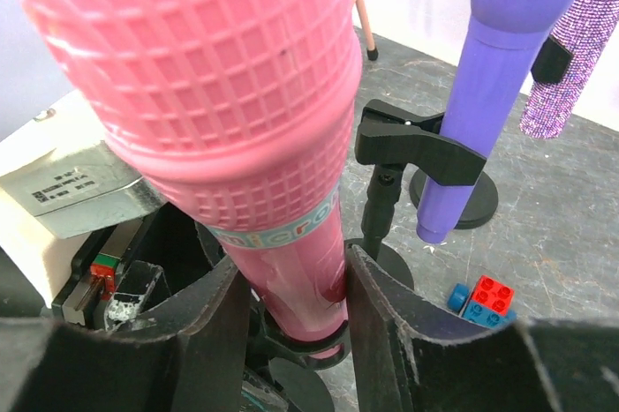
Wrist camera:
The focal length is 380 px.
Query: Would pushing the pink microphone near x=215, y=78 to the right, as seen from the camera, move it toward the purple microphone near x=511, y=23?
A: no
B: yes
Result: B
Query: If a marble started at the pink microphone near x=215, y=78 and rolled straight toward the left edge of the photo, would it cross the photo's centre line?
A: yes
B: no
Result: B
Query: Which way should the gripper move sideways to back away from the purple microphone near x=511, y=23, left or right, from the camera's view?
A: right
B: left
Result: B
Query: With depth measured from the camera, does `depth(the purple microphone near x=511, y=23) < depth(the pink microphone near x=215, y=78)` hold?
A: yes
B: no
Result: B
Query: If a function returns true when its first argument is farther from the camera, does `check(the purple microphone near x=511, y=23, the pink microphone near x=215, y=78)` return true?
A: yes
B: no
Result: A
